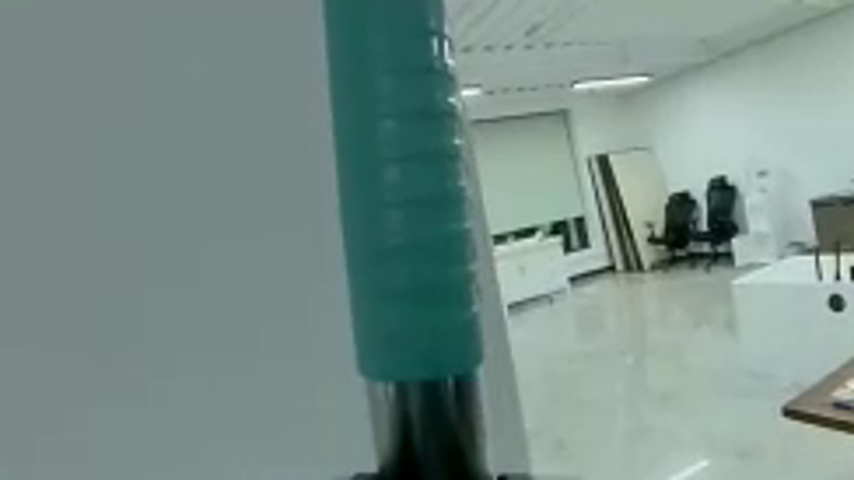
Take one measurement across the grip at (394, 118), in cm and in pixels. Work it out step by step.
Physical span ≈ 2.2 cm
Edge pixels: (335, 123), (460, 113)
Span in the image = √((460 - 335)² + (123 - 113)²) = 125 px
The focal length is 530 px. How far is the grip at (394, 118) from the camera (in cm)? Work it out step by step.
Distance = focal length × physical span / span in the image = 530 × 2.2 / 125 = 9.3 cm
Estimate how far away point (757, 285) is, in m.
2.899
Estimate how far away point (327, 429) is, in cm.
18.9
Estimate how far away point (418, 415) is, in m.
0.091
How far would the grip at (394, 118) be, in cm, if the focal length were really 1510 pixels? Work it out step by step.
Distance = focal length × physical span / span in the image = 1510 × 2.2 / 125 = 26.6 cm
